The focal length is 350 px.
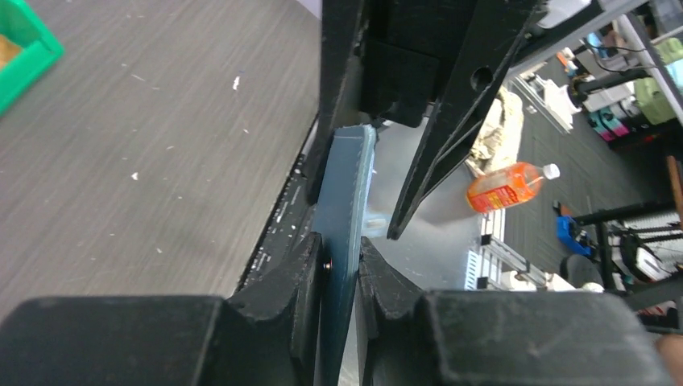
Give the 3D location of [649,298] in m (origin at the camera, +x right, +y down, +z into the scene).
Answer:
(0.938, 0.315, 1.047)

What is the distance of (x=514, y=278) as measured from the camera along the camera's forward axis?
875 millimetres

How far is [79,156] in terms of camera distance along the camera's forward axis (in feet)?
1.425

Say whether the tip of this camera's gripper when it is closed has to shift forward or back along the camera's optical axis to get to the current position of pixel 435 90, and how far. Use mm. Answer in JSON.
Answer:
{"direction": "forward", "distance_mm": 35}

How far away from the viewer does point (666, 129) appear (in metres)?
3.795

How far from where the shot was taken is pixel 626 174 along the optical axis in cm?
441.4

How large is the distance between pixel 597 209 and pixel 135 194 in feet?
14.092

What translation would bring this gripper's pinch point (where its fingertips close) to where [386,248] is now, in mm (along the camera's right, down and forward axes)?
(90, 86, 526)

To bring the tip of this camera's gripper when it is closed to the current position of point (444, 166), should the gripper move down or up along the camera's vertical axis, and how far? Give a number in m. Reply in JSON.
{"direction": "up", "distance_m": 0.034}

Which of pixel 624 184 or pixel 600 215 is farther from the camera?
pixel 624 184

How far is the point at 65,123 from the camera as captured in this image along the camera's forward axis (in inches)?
17.17

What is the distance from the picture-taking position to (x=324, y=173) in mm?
156

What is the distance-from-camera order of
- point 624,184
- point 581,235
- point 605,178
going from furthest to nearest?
point 624,184 → point 605,178 → point 581,235

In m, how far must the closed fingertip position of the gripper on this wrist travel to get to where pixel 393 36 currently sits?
0.102

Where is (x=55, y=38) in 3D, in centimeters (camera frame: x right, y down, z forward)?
(-38.0, -20.9, 45.8)

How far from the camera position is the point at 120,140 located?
46.7 cm

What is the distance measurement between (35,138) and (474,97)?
0.503 meters

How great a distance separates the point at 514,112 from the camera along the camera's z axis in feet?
3.061

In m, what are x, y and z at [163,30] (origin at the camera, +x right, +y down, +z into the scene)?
(-0.283, -0.261, 0.547)

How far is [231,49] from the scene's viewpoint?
61.0cm

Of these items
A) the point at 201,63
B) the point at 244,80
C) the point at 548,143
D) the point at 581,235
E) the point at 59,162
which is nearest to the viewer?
the point at 59,162

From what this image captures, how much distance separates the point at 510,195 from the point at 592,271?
1202mm

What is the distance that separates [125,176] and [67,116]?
0.101m

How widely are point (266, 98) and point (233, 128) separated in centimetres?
9.4

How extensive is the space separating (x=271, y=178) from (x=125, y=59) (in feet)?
0.890

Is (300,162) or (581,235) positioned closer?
(300,162)
